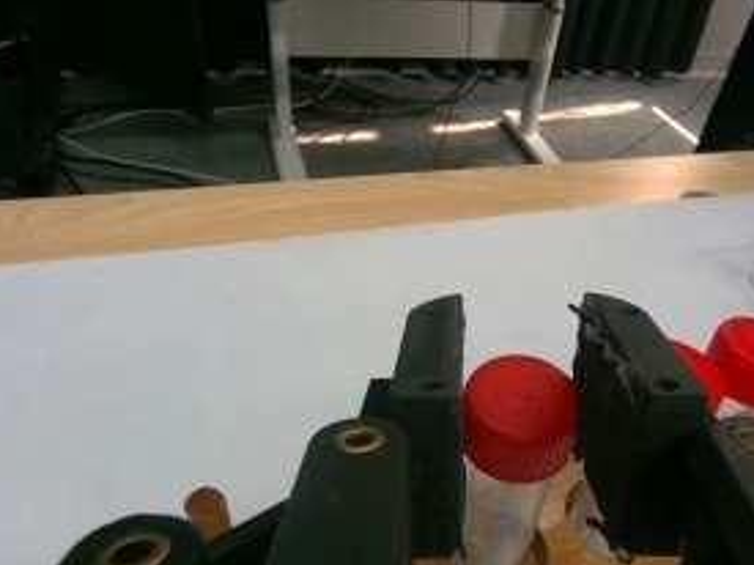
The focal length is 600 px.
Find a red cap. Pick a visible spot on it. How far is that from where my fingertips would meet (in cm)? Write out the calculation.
Where the fingertips would meet: at (517, 367), depth ~ 11.4 cm
Red cap: at (519, 404), depth ~ 9.3 cm
Ahead = object depth - fingertip depth = 9.3 - 11.4 = -2.1 cm
Right of the fingertips ~ -0.1 cm
Down from the fingertips ~ 0.4 cm
Straight-line distance = sqrt(ahead**2 + right**2 + down**2) = sqrt((-2.1)**2 + (-0.1)**2 + 0.4**2) = 2.1 cm
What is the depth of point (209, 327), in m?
0.29
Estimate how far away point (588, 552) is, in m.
0.14
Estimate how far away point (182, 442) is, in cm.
24.2
